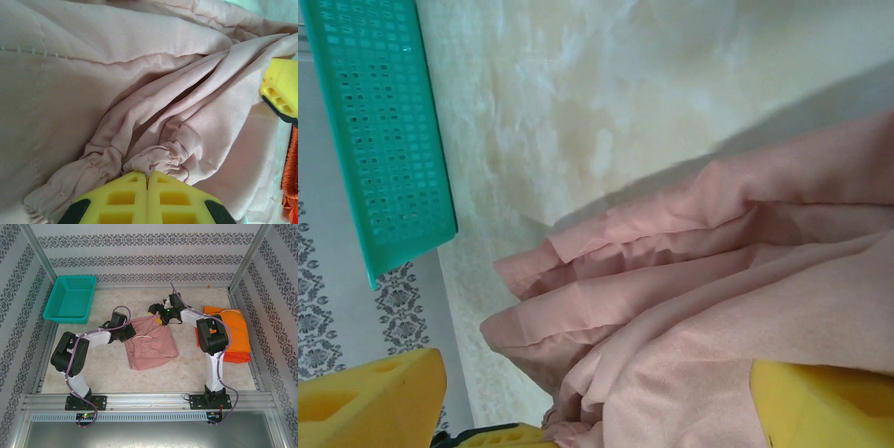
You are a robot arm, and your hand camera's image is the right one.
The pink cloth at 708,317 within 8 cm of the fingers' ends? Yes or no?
yes
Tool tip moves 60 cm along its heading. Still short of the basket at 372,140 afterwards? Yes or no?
no
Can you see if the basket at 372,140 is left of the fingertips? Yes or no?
yes
